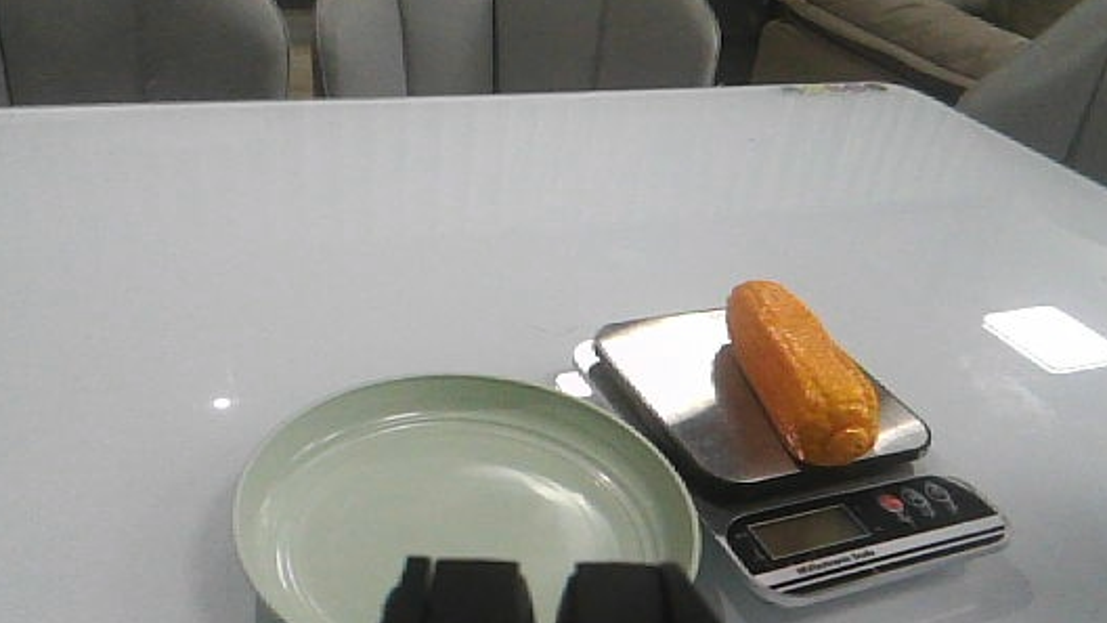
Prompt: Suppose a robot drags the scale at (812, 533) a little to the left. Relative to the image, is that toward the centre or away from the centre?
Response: Toward the centre.

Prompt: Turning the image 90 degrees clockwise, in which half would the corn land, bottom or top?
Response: Bottom.

